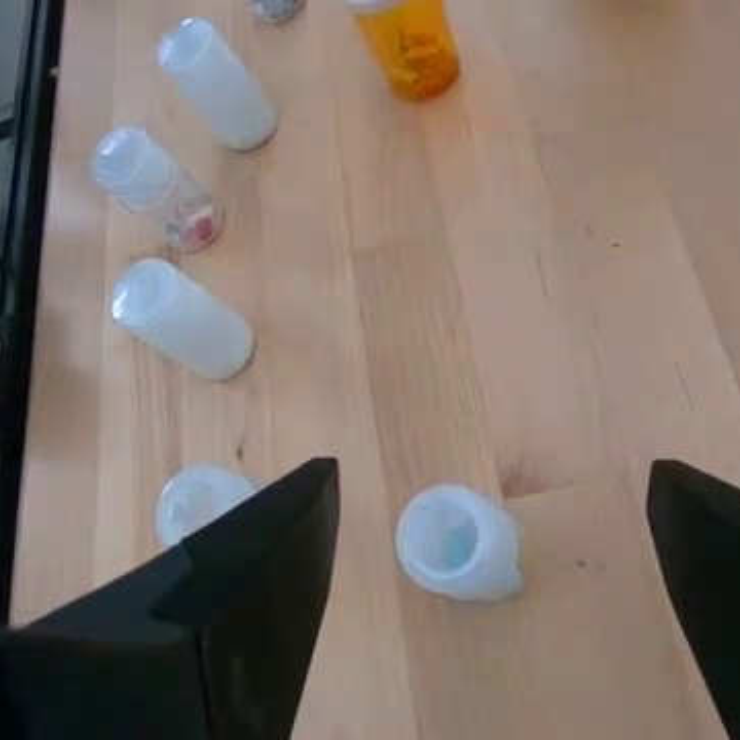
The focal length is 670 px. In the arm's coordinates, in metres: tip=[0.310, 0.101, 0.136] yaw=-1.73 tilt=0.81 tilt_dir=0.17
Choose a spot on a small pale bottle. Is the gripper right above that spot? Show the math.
Small pale bottle: at (216, 81)
Where the gripper would land: (600, 571)
Error right in the image ≈ -0.155 m
Error up in the image ≈ 0.227 m
Image right, in the arm's axes = (cos(yaw), sin(yaw)) = (cos(-1.73), sin(-1.73)) = (-0.159, -0.987)
Image up, in the arm's axes = (-sin(yaw), cos(yaw)) = (0.987, -0.159)
Move = error right × image right + error up × image up = -0.155 × (-0.159, -0.987) + 0.227 × (0.987, -0.159) = (0.249, 0.117) m
Target = tip + move = (0.310, 0.101) + (0.249, 0.117) = (0.559, 0.218) m
Length of the move = √(0.249² + 0.117²) = 0.275 m
Lined up (within 0.02 m)? 0.275 ≥ 0.02, so no
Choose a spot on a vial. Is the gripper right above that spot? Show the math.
Vial: at (138, 173)
Where the gripper would land: (600, 571)
Error right in the image ≈ -0.180 m
Error up in the image ≈ 0.172 m
Image right, in the arm's axes = (cos(yaw), sin(yaw)) = (cos(-1.73), sin(-1.73)) = (-0.159, -0.987)
Image up, in the arm's axes = (-sin(yaw), cos(yaw)) = (0.987, -0.159)
Move = error right × image right + error up × image up = -0.180 × (-0.159, -0.987) + 0.172 × (0.987, -0.159) = (0.198, 0.150) m
Target = tip + move = (0.310, 0.101) + (0.198, 0.150) = (0.508, 0.251) m
Length of the move = √(0.198² + 0.150²) = 0.248 m
Lined up (within 0.02 m)? 0.248 ≥ 0.02, so no
